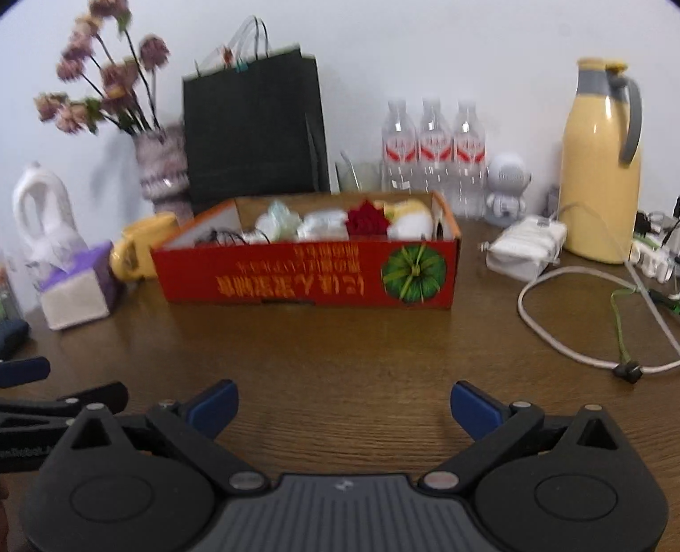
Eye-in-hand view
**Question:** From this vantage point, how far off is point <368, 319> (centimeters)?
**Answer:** 29.9

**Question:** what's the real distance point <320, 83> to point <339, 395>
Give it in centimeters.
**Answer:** 57.9

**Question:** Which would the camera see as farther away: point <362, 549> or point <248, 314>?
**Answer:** point <248, 314>

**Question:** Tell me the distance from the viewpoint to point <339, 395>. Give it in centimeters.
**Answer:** 21.6

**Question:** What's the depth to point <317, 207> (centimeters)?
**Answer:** 50.7

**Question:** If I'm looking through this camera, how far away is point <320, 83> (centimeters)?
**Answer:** 56.7

